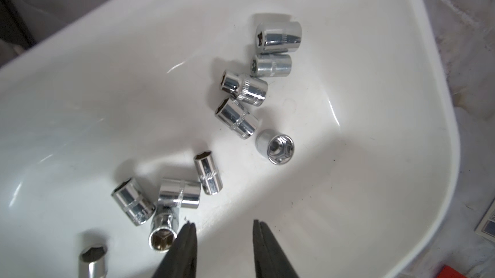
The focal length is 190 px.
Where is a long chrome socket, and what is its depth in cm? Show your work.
Location: (232, 113)
Edge pixels: (221, 103), (254, 132)
Size in pixels = sqrt((254 - 221)^2 + (132 - 103)^2) = 44 px
Physical size ≈ 2.8 cm
Depth = focal length * physical size / size in pixels = 190 * 2.8 / 44 = 12.1 cm
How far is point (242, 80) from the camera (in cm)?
11.7
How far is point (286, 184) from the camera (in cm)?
14.8
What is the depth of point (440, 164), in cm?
9.5
